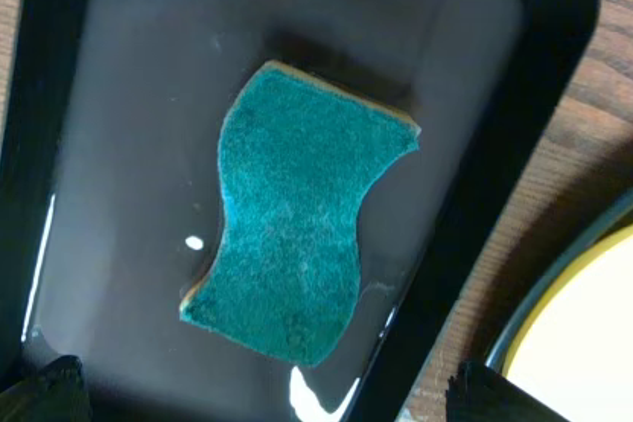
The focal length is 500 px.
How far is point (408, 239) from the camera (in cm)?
23.0
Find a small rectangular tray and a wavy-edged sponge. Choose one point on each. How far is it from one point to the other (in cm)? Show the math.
Small rectangular tray: at (28, 163), depth ≈ 20.7 cm
Wavy-edged sponge: at (295, 217), depth ≈ 20.1 cm
Difference across the image ≈ 11.5 cm
Depth difference = 20.7 − 20.1 = 0.6 cm
Distance = √(difference across the image² + depth difference²) = √(11.5² + 0.6²) = 11.5 cm
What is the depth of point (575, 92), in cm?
20.9
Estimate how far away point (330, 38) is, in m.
0.204
